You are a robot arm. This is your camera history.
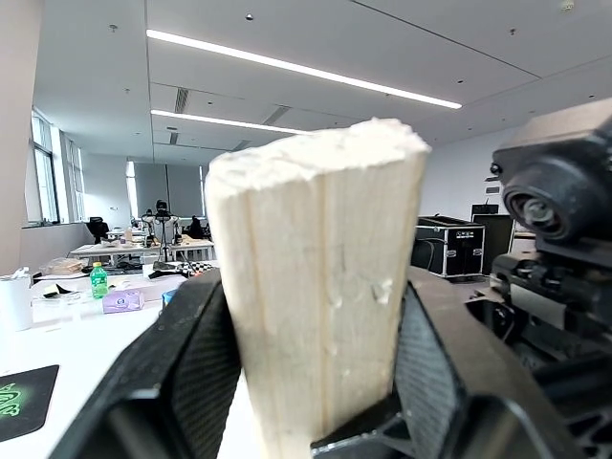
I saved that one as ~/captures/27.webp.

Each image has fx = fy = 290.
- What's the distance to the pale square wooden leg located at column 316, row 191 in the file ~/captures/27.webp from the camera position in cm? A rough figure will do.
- 6 centimeters
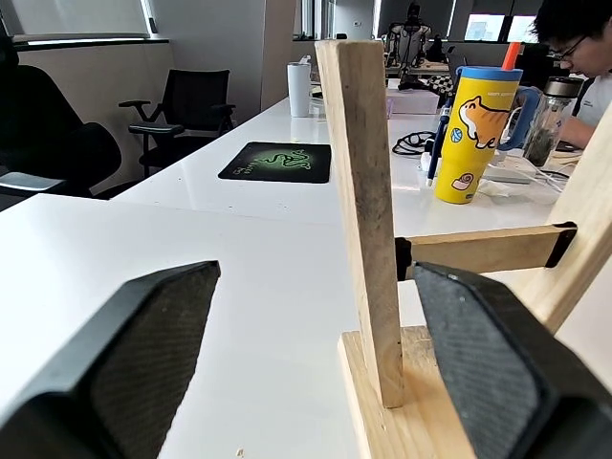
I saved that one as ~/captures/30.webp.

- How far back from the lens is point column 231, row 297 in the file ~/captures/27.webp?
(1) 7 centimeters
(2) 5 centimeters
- 1
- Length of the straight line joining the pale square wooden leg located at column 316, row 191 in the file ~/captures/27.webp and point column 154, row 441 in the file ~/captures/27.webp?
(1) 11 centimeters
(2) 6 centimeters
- 2
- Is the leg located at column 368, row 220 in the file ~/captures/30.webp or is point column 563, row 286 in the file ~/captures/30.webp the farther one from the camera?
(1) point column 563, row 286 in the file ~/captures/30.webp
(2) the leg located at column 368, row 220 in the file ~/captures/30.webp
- 1
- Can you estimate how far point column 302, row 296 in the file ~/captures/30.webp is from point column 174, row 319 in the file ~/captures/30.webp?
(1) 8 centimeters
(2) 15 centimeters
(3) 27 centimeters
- 3
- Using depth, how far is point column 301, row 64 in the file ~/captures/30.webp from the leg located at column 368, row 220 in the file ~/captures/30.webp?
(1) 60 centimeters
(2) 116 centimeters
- 2
